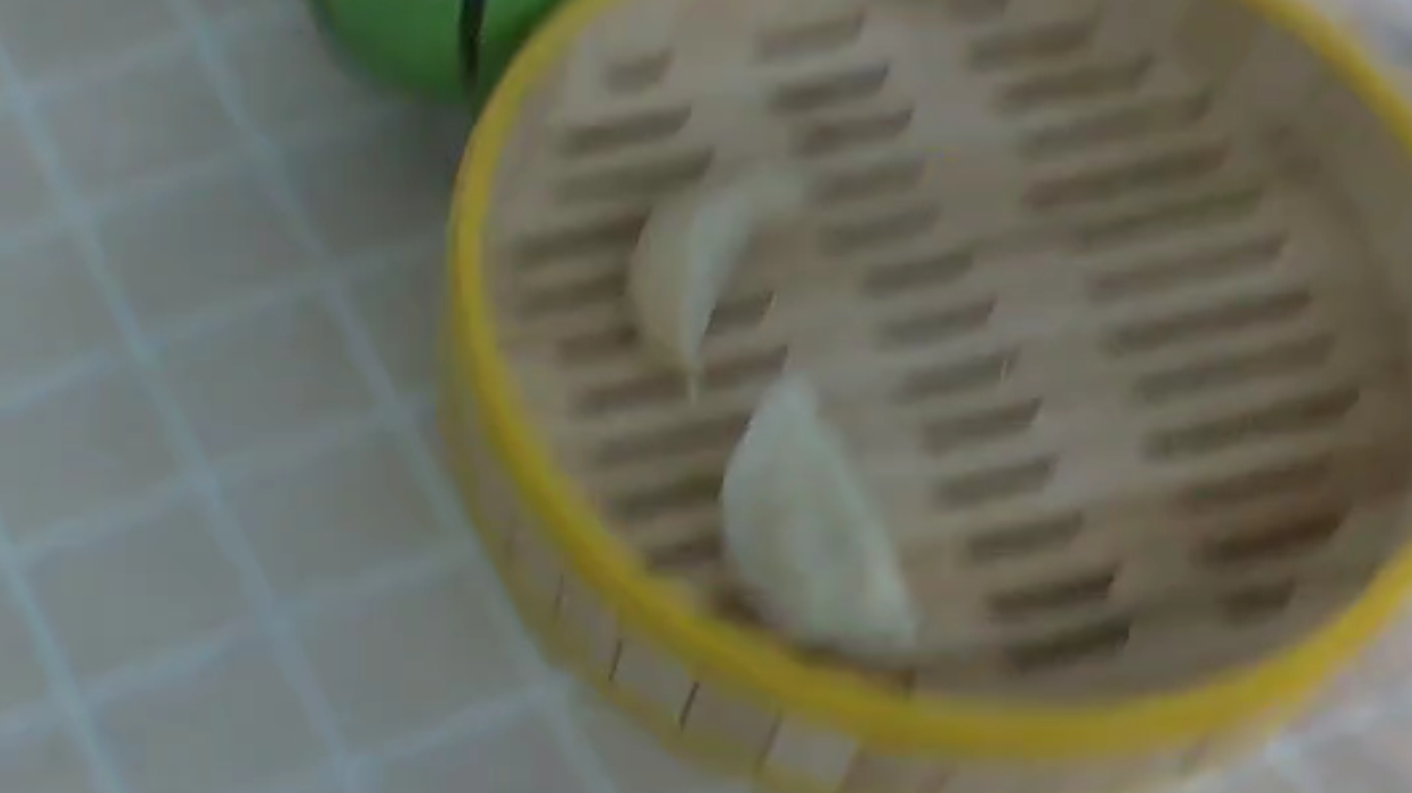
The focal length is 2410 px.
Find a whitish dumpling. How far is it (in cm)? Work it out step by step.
Position in the image: (820, 575)
Endpoints: (752, 414), (852, 656)
Size in the image = sqrt((852 - 752)^2 + (656 - 414)^2) = 262 px
Physical size: about 5.5 cm
Distance from the camera = focal length * physical size / size in the image = 2410 * 5.5 / 262 = 50.6 cm
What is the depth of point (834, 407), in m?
0.53
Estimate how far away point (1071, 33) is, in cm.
57.1
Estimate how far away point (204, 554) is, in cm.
54.6
